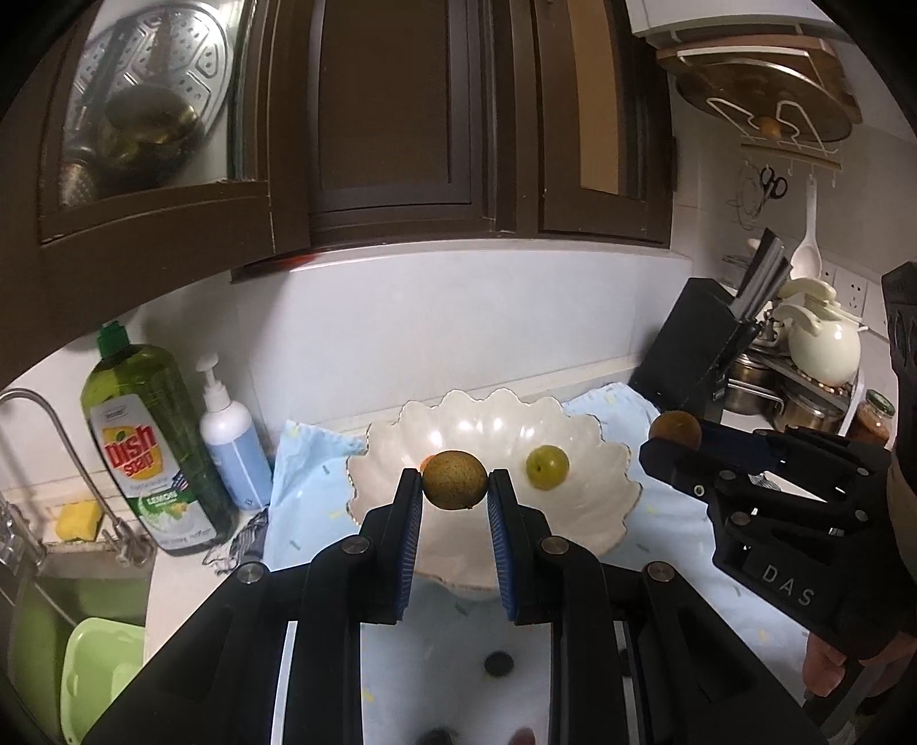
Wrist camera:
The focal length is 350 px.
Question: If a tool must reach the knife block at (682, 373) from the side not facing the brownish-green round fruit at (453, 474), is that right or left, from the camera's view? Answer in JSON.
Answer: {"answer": "right"}

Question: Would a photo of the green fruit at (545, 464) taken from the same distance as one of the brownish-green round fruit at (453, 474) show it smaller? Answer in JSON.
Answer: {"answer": "no"}

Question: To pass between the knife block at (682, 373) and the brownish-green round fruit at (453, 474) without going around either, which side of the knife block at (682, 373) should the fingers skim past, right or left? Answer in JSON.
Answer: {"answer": "left"}

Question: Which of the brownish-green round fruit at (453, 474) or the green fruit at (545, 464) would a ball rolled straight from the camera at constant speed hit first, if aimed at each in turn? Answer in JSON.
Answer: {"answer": "the brownish-green round fruit"}

